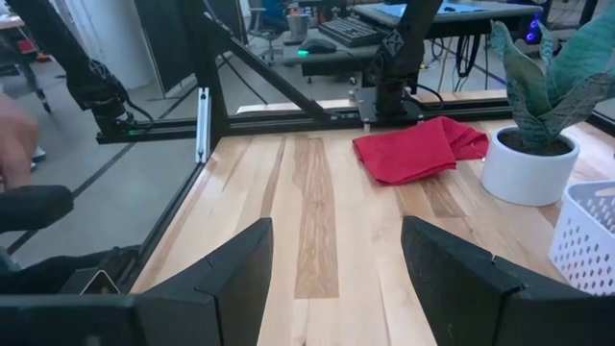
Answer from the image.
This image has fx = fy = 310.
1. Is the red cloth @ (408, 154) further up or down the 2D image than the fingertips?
up
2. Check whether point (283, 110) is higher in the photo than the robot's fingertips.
yes
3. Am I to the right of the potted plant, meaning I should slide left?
no
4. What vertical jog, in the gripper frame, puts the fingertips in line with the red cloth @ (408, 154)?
down: 9.2 centimeters
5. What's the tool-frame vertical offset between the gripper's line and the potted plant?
up: 1.4 centimeters
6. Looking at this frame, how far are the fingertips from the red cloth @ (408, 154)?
43.1 centimeters
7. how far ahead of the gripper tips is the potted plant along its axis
28.1 centimeters
